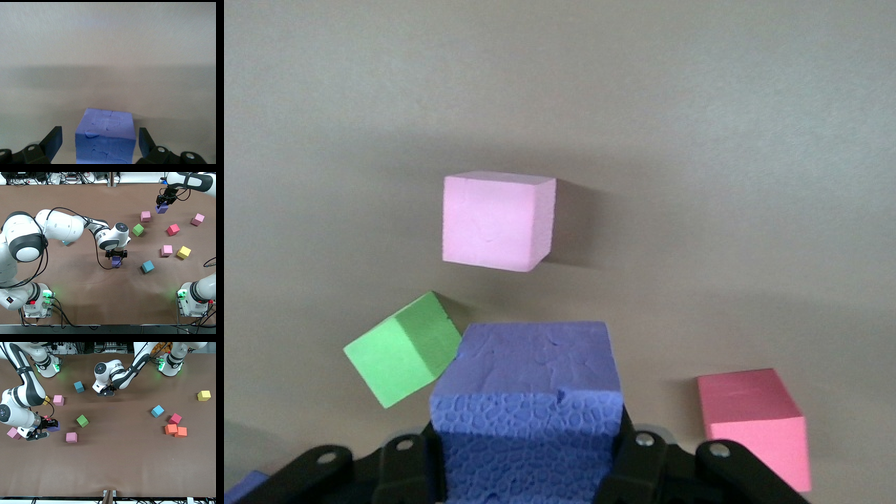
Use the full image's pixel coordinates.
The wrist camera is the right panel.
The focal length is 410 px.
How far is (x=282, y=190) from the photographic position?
36.5 cm

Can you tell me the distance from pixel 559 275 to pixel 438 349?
0.117m

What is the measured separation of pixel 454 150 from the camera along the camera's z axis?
0.323 metres

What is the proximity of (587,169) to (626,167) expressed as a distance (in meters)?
0.029

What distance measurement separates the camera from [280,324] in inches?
15.92

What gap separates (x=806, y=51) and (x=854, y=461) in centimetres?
31.3

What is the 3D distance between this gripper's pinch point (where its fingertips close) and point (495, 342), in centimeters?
2.9

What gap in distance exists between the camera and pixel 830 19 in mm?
252

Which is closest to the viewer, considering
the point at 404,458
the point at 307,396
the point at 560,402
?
the point at 404,458

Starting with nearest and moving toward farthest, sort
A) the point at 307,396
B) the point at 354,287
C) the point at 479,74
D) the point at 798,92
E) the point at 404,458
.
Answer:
the point at 404,458, the point at 798,92, the point at 479,74, the point at 354,287, the point at 307,396

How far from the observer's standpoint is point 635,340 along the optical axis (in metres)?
0.333

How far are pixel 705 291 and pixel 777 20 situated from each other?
0.618ft

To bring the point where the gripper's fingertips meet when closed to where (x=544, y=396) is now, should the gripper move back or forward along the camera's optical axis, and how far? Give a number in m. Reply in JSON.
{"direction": "back", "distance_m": 0.036}

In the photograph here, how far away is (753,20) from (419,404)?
0.418 meters

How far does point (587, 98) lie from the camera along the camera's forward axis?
0.294 m

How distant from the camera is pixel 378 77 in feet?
1.050

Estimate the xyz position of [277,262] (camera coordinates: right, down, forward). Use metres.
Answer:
(-0.274, 0.009, 0.386)

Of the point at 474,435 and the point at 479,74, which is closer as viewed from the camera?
the point at 474,435

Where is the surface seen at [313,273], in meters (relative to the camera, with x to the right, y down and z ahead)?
(-0.235, 0.019, 0.381)

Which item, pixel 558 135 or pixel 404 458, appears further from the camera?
pixel 558 135

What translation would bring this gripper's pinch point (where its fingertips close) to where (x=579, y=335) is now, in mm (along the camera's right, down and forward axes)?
(18, -25, 7)

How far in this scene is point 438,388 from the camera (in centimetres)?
13.2

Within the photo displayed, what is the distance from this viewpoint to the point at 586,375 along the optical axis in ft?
0.454

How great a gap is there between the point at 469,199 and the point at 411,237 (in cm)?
10.9

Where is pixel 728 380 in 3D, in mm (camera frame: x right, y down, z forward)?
(130, 100, 317)

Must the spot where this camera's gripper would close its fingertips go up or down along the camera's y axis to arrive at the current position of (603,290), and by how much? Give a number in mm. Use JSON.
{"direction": "up", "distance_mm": 30}
